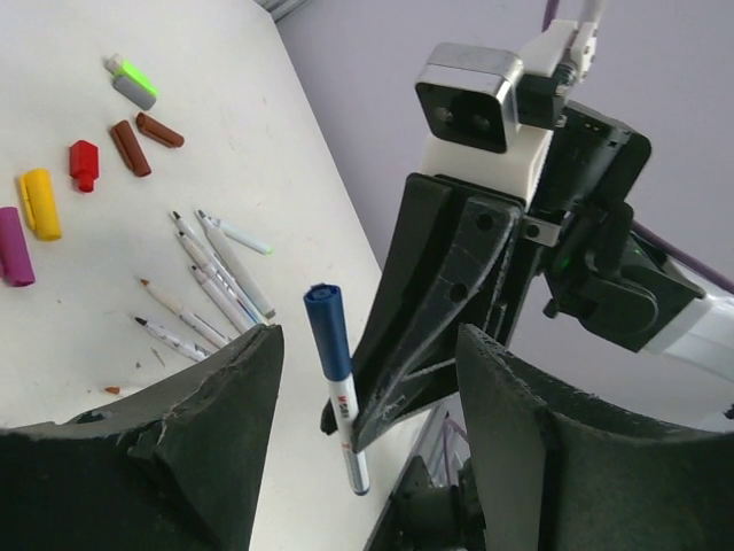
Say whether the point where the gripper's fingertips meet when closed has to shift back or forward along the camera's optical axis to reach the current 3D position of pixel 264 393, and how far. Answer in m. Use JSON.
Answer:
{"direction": "back", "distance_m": 0.022}

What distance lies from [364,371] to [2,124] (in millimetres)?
253

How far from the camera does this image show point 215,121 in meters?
0.46

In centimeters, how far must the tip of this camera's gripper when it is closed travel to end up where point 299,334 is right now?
31.4

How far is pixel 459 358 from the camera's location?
144 millimetres

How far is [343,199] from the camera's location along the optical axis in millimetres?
712

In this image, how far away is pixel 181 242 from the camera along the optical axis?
351 millimetres

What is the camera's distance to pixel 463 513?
44.7 cm

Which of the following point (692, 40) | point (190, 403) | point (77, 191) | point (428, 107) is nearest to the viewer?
point (190, 403)

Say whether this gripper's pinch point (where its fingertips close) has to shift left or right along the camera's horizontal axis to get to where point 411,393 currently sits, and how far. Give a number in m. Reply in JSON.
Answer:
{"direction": "right", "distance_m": 0.020}

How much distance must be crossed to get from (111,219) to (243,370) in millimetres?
247

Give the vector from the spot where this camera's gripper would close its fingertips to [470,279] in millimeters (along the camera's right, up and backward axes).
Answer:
(45, 18, -47)

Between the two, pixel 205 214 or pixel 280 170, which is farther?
pixel 280 170

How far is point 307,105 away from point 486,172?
593 millimetres

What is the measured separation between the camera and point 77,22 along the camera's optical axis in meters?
0.34

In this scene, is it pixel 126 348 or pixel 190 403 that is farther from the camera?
pixel 126 348

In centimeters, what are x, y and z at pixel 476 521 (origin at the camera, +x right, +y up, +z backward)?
(10.7, -23.6, -43.7)

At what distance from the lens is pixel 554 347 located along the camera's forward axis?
2.352 ft

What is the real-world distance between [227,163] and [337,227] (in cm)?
22.2

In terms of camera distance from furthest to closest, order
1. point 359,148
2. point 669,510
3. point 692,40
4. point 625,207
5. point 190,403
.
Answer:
point 359,148 > point 692,40 > point 625,207 > point 190,403 > point 669,510

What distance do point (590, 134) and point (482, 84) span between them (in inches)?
3.74

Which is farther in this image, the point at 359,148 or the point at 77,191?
the point at 359,148

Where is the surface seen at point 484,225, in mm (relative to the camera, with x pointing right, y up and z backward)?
(51, 24, -198)

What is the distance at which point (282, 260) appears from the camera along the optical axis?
479mm

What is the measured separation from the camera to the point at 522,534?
0.09 meters

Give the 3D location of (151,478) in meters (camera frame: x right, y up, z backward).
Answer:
(-0.031, -0.029, -0.064)

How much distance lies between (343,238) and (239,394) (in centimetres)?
55.5
